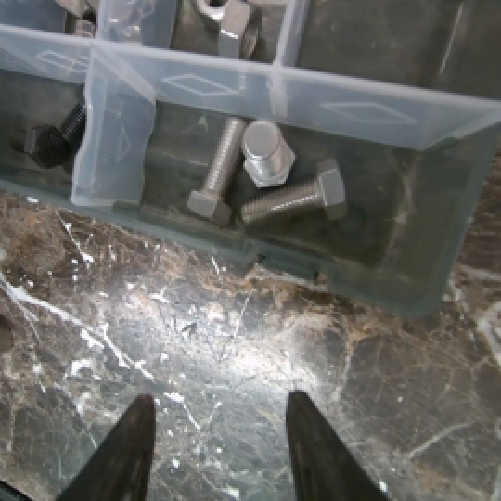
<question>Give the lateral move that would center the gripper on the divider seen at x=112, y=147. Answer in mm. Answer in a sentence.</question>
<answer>Relative to the jaws, the side-to-side position of the divider seen at x=112, y=147 is 50 mm left.</answer>
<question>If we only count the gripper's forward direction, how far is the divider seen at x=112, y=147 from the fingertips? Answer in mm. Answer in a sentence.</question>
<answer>The remaining forward travel before the fingers are even with the divider seen at x=112, y=147 is 80 mm.</answer>
